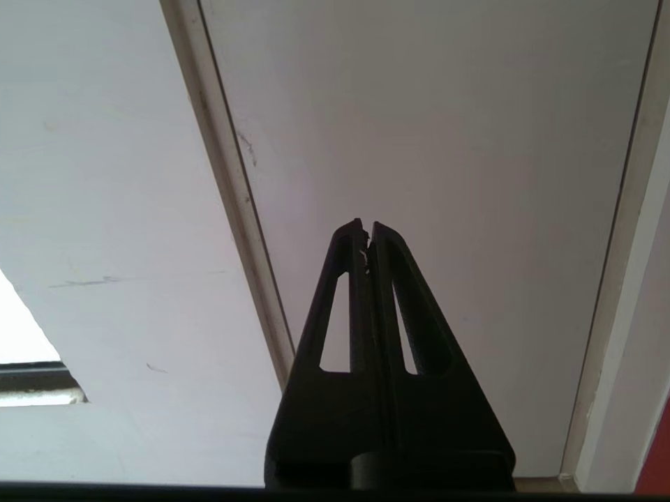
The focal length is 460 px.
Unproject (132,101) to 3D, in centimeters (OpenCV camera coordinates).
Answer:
(-25.4, -18.8, 56.5)

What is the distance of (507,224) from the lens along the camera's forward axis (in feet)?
2.16

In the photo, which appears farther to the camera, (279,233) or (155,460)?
(155,460)

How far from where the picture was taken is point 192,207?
2.101 ft

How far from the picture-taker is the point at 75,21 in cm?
51.9

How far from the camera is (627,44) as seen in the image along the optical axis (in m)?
0.53

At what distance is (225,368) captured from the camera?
81.2 centimetres

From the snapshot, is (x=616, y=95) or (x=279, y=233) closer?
(x=616, y=95)

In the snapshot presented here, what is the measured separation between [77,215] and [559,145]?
2.225 feet

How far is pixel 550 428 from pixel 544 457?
0.10m

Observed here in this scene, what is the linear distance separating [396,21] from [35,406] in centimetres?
99.0

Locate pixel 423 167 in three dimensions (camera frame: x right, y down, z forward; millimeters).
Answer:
(120, -114, 621)

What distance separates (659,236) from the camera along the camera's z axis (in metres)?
0.61

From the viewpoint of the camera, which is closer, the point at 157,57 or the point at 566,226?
the point at 157,57

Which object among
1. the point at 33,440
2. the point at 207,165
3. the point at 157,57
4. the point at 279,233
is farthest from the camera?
the point at 33,440

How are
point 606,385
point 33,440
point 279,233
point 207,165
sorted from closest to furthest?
point 207,165 < point 279,233 < point 606,385 < point 33,440

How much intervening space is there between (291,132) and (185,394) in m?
0.55

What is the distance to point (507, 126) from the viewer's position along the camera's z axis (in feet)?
1.92

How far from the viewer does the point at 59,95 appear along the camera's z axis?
565 mm

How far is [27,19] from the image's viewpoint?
521mm

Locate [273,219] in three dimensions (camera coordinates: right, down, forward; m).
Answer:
(-0.093, -0.047, 0.681)

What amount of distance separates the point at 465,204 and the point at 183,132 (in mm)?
395

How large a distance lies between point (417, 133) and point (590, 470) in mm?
772
